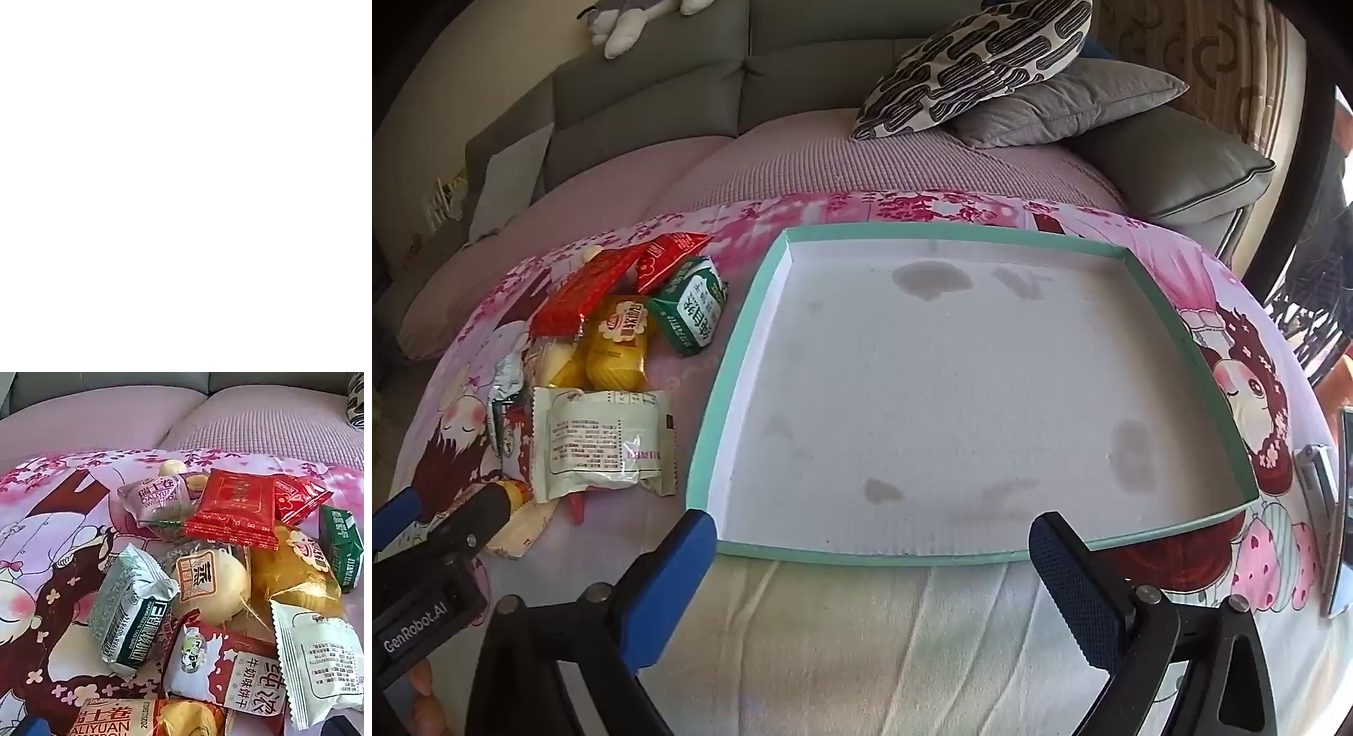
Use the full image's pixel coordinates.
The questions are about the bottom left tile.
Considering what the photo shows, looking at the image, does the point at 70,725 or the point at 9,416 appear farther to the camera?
the point at 9,416

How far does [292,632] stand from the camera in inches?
5.92

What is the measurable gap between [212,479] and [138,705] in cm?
19.0

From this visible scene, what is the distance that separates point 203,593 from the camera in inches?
7.39

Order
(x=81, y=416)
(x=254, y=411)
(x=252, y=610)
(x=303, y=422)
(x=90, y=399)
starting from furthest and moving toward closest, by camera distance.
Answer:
(x=90, y=399) > (x=81, y=416) > (x=254, y=411) > (x=303, y=422) > (x=252, y=610)

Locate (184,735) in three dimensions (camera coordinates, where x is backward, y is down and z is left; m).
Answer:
(-0.126, 0.080, -0.001)

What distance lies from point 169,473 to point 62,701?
0.239 metres

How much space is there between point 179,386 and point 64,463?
24.91 inches

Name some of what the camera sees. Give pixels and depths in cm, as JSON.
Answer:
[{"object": "green-white pack", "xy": [128, 611], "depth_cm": 17.4}, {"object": "white sachet", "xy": [325, 663], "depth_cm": 13.9}, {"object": "red packet", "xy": [237, 508], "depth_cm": 21.9}, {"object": "milk biscuit pack", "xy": [226, 679], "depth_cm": 15.4}]

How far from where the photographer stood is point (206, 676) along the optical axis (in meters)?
0.154

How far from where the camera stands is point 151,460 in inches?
16.78

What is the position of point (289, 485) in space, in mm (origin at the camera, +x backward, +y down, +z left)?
(-276, -65, -96)

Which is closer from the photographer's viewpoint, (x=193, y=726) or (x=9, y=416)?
(x=193, y=726)

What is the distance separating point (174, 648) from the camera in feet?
0.536

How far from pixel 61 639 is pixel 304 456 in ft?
1.356

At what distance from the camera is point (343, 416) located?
0.531 m

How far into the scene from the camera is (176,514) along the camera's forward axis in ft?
0.814

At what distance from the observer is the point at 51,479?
0.406 meters
